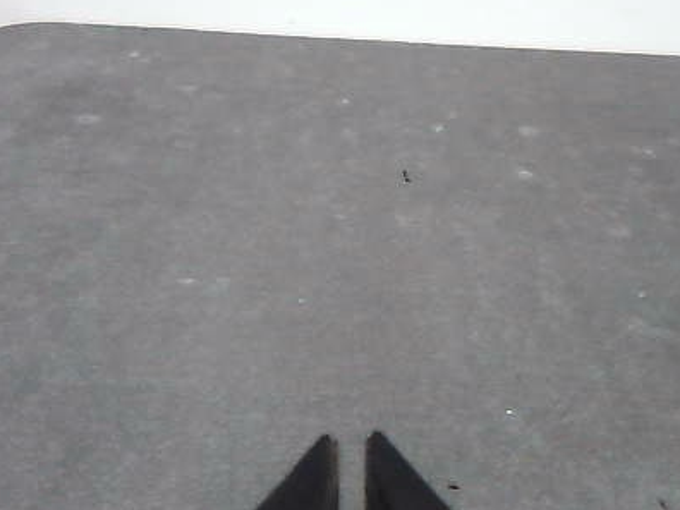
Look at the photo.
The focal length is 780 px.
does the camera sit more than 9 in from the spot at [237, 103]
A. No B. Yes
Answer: B
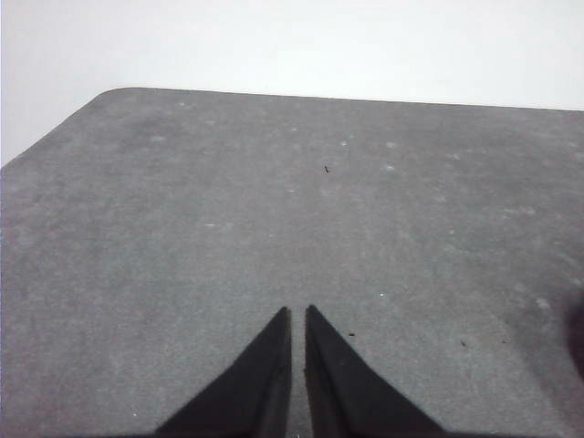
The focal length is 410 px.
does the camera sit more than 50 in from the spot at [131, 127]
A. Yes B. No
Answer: B
